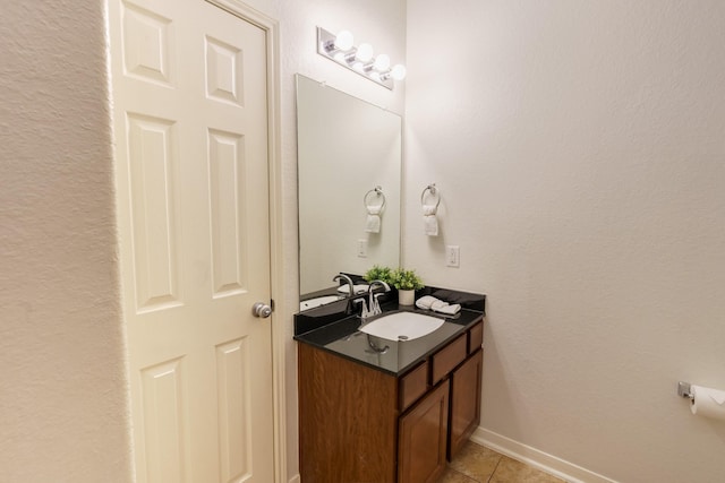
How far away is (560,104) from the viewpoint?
5.61ft

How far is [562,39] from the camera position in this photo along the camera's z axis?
1.69m

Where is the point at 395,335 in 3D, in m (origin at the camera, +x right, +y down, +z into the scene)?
(0.18, 0.51, 1.90)

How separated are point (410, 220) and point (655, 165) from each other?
123 cm

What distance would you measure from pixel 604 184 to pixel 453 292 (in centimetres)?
93

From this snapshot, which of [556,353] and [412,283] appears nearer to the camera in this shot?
[556,353]

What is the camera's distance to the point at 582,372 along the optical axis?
173 centimetres

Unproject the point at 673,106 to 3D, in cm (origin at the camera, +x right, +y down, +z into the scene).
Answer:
(129, -56, 145)

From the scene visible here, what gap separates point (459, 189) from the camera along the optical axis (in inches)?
80.5

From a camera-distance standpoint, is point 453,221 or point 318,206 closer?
point 318,206

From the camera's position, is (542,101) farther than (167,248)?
Yes

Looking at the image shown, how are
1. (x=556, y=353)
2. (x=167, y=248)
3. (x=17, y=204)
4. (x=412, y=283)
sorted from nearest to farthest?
(x=17, y=204)
(x=167, y=248)
(x=556, y=353)
(x=412, y=283)

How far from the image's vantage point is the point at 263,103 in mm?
1453

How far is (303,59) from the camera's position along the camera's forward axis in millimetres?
1589

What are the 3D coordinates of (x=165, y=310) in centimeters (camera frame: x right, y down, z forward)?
(-67, 24, 121)

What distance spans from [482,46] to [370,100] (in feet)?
2.17

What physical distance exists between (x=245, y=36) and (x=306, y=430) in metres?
1.71

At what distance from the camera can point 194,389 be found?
1.29m

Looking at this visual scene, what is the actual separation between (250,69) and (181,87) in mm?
308

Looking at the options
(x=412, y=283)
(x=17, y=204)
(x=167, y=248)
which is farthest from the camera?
(x=412, y=283)

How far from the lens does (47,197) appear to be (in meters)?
0.42

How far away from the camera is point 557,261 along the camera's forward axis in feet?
5.78

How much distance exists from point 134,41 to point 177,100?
0.62ft
